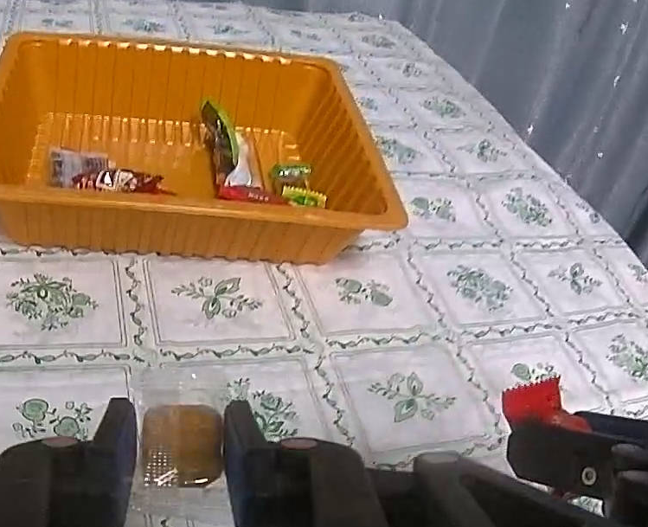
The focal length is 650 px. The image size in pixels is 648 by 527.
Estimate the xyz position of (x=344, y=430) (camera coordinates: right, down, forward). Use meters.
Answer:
(0.013, 0.090, 0.345)

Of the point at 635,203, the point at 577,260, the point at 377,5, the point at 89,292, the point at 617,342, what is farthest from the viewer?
the point at 635,203

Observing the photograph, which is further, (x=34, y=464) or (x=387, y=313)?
(x=387, y=313)

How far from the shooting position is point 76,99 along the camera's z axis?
1.600 ft

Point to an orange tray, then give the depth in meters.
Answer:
(26,77), 0.449 meters

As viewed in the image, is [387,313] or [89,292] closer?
[89,292]

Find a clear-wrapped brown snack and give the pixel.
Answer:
(182, 440)

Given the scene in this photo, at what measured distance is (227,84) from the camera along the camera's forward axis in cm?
51.7

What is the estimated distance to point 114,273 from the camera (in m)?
0.39

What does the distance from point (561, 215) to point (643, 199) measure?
1016 millimetres

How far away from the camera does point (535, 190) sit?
23.64 inches

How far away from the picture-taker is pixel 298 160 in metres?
0.53

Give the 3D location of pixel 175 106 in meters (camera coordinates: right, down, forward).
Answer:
(-0.121, -0.131, 0.515)

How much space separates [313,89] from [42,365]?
32.7 centimetres

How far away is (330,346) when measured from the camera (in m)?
0.39

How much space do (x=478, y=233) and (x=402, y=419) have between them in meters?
0.22

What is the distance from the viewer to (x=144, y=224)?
37.7 cm

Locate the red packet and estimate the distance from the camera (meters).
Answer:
(532, 399), 0.210 meters

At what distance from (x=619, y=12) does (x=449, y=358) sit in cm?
106.8

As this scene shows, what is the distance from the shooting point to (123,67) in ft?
1.59
